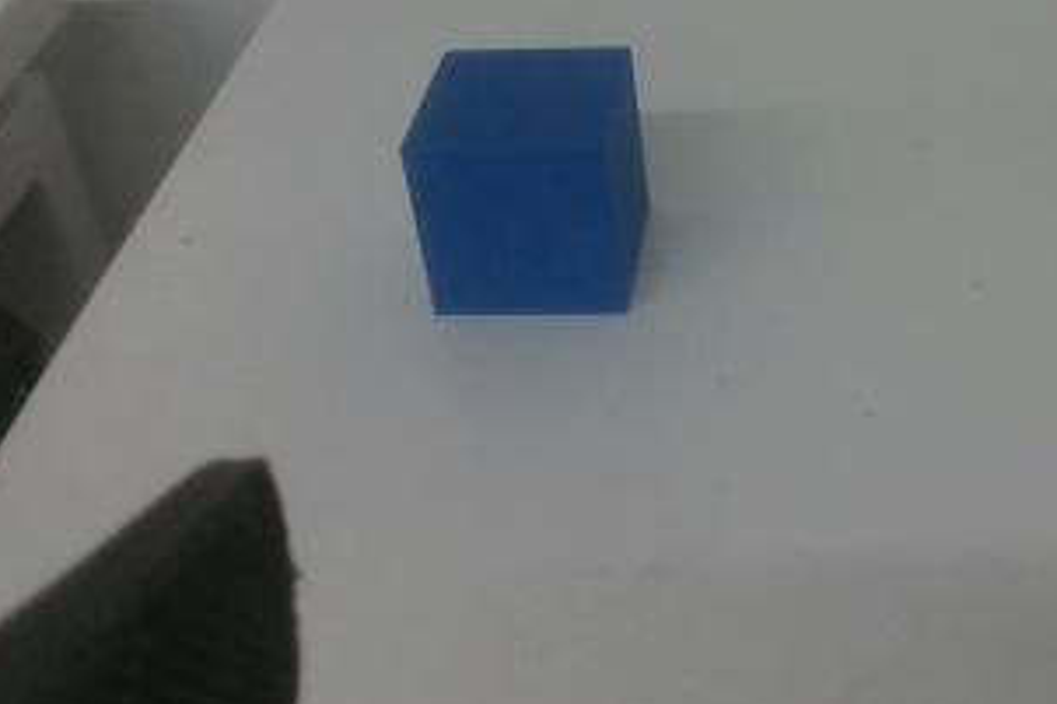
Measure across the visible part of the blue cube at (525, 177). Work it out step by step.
Physical span: about 6.6 cm
Edge pixels: (525, 50), (525, 313)
Span in the image = 313 - 50 = 263 px
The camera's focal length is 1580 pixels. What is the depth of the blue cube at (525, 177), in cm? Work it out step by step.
Depth = focal length * physical span / span in the image = 1580 * 6.6 / 263 = 39.7 cm
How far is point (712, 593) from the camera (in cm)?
31.5
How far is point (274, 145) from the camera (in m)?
0.48
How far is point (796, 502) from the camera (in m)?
0.34
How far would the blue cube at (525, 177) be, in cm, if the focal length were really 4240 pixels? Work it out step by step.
Depth = focal length * physical span / span in the image = 4240 * 6.6 / 263 = 106.4 cm
